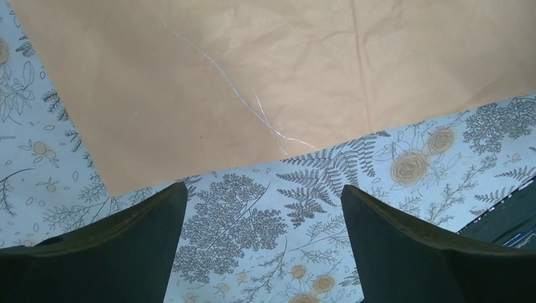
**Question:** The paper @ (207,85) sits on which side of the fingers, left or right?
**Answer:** Left.

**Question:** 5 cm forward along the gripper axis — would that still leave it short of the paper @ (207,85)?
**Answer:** Yes.

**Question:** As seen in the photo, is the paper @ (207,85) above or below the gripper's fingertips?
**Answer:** Above.

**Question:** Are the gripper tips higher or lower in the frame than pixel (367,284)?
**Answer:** Higher.

